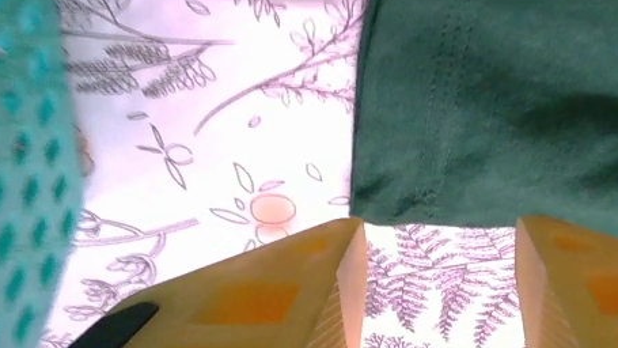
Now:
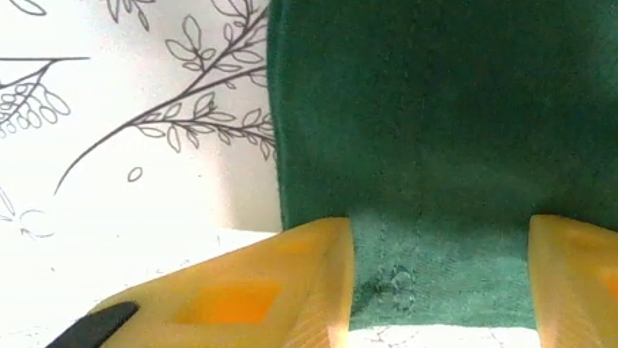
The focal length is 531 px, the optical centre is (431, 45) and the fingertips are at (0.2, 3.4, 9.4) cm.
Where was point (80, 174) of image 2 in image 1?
[215, 121]
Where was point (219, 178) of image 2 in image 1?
[314, 125]
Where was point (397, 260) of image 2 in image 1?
[428, 186]
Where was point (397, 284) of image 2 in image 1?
[427, 199]
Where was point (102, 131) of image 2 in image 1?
[236, 91]
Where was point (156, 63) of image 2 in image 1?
[281, 47]
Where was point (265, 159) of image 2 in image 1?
[347, 113]
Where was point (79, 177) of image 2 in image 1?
[214, 122]
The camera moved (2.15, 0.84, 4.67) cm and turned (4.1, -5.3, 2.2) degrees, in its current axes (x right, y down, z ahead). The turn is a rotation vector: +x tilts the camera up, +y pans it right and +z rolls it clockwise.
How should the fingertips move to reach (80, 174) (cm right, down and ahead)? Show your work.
Same point in image 1: (215, 121)
Lens distortion: small
Corrected for the turn = (215, 121) rotated by (-4.1, 5.3, -2.2) degrees = (272, 164)
Shift in x = 272 − 80 = 192 px
Pixels from centre = 272 − 431 = -159 px
Depth = (focal length × move right − pixels from centre × move ahead) ÷ shift = (531 × 2.15 − (-159) × 4.67) ÷ 192 = (1141.65 − (-742.53)) ÷ 192 = 1884.18 ÷ 192 = 9.8 cm
Right of the camera = (x − centre x) × depth ÷ focal length = (80 − 431) × 9.8 ÷ 531 = -6.5 cm
Down from the camera = (y − centre y) × depth ÷ focal length = (174 − 45) × 9.8 ÷ 531 = 2.4 cm
From the fingertips = (right, down, depth) − fingertips = (-6.5, 2.4, 9.8) − (0.2, 3.4, 9.4) = (-6.7, -1.0, 0.4) cm
Between the fingers? no
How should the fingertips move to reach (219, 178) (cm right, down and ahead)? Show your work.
Same point in image 1: (314, 125)
Lens distortion: small
Corrected for the turn = (314, 125) rotated by (-4.1, 5.3, -2.2) degrees = (367, 166)
Shift in x = 367 − 219 = 148 px
Pixels from centre = 367 − 431 = -64 px
Depth = (focal length × move right − pixels from centre × move ahead) ÷ shift = (531 × 2.15 − (-64) × 4.67) ÷ 148 = (1141.65 − (-298.88)) ÷ 148 = 1440.53 ÷ 148 = 9.7 cm
Right of the camera = (x − centre x) × depth ÷ focal length = (219 − 431) × 9.7 ÷ 531 = -3.9 cm
Down from the camera = (y − centre y) × depth ÷ focal length = (178 − 45) × 9.7 ÷ 531 = 2.4 cm
From the fingertips = (right, down, depth) − fingertips = (-3.9, 2.4, 9.7) − (0.2, 3.4, 9.4) = (-4.1, -1.0, 0.3) cm
Between the fingers? maybe
